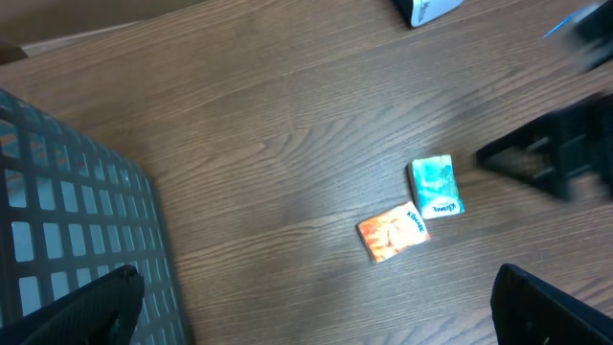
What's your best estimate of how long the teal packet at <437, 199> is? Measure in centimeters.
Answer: 7.4
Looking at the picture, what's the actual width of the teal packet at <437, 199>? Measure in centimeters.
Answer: 5.1
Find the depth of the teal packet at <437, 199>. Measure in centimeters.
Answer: 37.6
